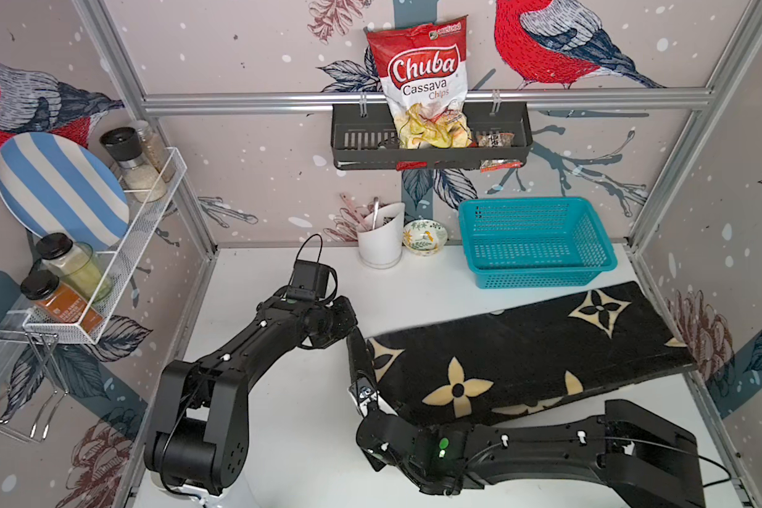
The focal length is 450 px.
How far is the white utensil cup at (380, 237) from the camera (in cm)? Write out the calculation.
Physical span ≈ 16.1 cm
Edge pixels: (378, 268), (382, 206)
Apparent span = √((382 - 378)² + (268 - 206)²) = 62 px
Distance from the camera = focal length · physical span / apparent span = 450 · 16.1 / 62 = 116.9 cm
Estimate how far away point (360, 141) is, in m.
0.950
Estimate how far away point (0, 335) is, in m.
0.618
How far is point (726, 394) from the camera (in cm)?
95.0
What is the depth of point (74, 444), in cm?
78.6
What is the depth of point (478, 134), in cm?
94.8
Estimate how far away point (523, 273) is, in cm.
117.9
